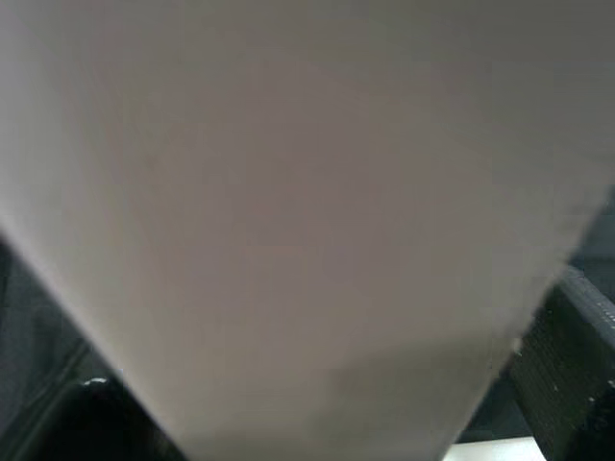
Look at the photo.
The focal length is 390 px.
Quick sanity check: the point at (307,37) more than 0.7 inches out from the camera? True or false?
True.
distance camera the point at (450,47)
1.7 inches.
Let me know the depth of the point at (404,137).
1.8 inches.
